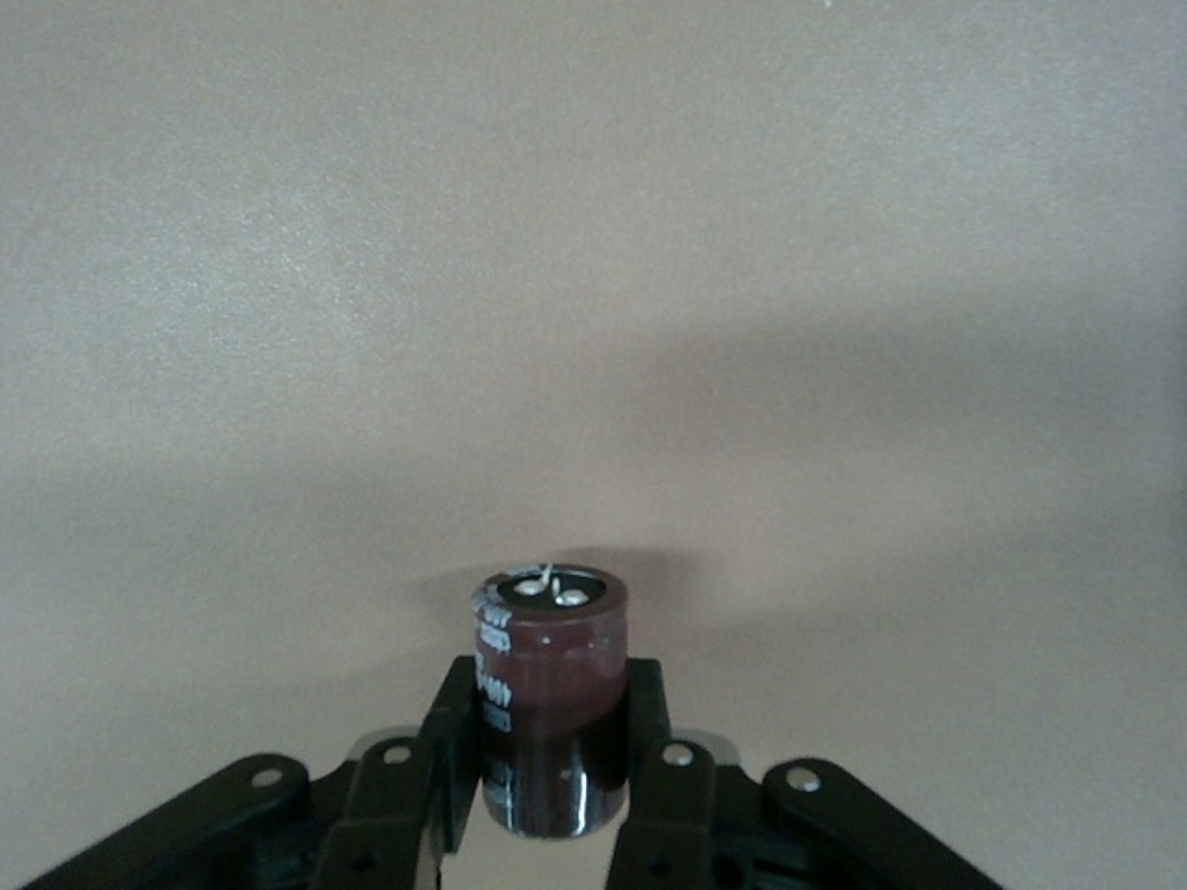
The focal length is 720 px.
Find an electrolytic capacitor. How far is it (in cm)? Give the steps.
Position in the image: (549, 692)
Endpoints: (550, 564), (550, 837)
Span in the image = 837 − 564 = 273 px
Actual span ≈ 5.1 cm
Depth = focal length × actual span / span in the image = 720 × 5.1 / 273 = 13.5 cm
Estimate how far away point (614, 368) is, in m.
0.162
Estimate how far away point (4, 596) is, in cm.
17.6
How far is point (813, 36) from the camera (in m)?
0.149
